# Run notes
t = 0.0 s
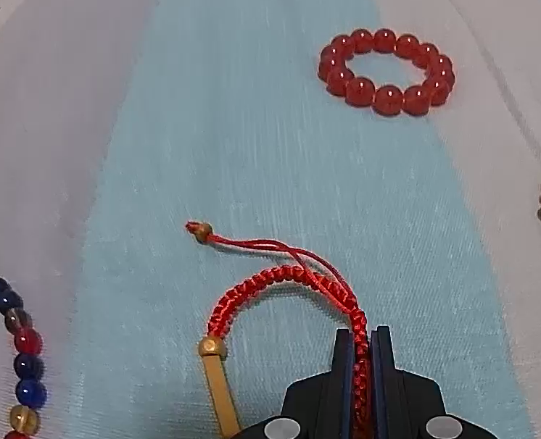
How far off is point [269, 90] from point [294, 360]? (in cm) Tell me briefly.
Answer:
approx 13.0cm
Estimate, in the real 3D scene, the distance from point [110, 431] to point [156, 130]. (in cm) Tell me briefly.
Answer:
Around 12.8cm.
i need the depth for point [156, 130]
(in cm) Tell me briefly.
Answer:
Its depth is about 19.6cm.
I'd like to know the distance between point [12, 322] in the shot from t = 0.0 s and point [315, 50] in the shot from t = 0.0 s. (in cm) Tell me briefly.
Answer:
About 19.4cm.
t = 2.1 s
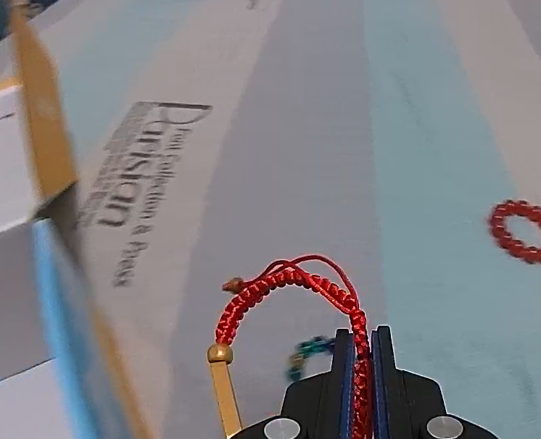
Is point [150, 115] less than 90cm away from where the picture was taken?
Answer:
yes
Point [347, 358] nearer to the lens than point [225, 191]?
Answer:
yes
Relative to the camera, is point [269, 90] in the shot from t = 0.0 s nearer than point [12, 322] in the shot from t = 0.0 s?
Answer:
no
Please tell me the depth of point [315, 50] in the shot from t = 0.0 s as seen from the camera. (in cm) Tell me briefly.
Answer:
Estimated at 22.9cm.
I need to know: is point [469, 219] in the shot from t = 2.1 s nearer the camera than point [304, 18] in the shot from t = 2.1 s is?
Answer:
yes
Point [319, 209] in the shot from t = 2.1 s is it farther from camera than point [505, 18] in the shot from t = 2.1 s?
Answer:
no
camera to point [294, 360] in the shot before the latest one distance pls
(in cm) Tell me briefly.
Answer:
Estimated at 13.1cm.
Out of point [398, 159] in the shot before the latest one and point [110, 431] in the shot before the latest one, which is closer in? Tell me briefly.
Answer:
Point [110, 431] in the shot before the latest one, it seems.
